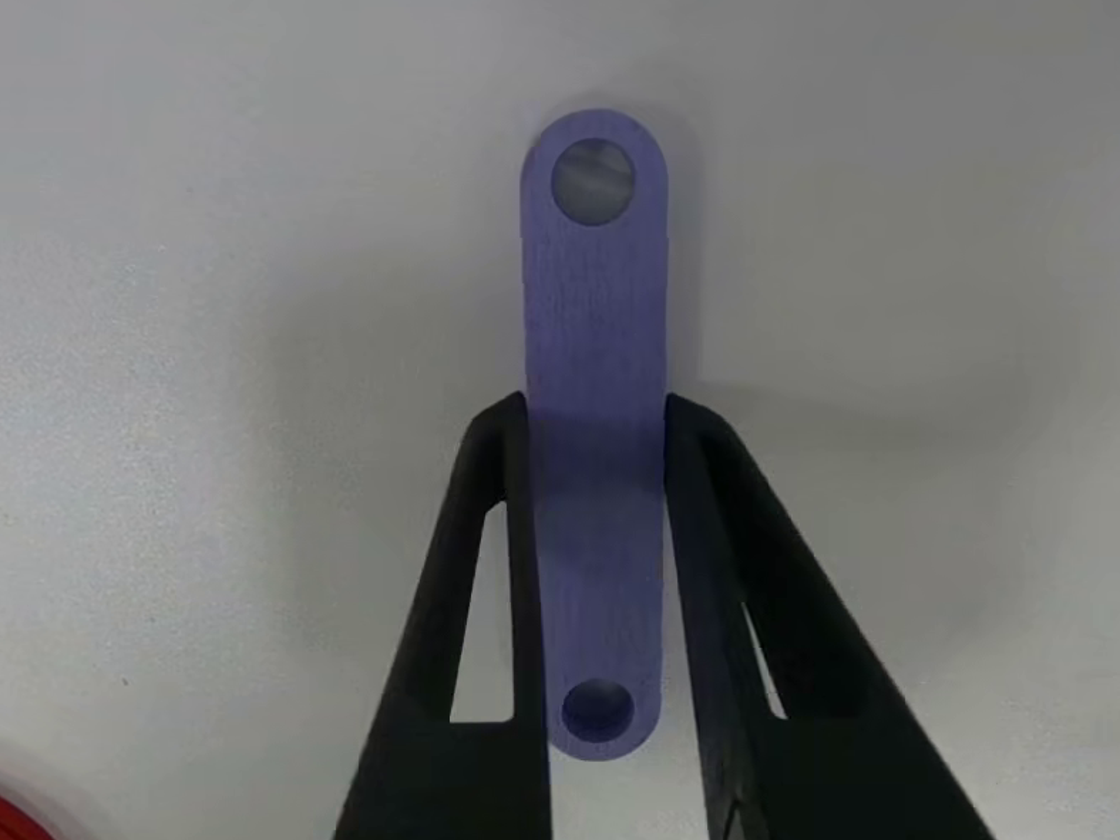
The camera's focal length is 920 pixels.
gripper opening for the short purple strip at <592, 319> - 0.6 inches
the short purple strip at <592, 319> length estimate - 3.2 inches
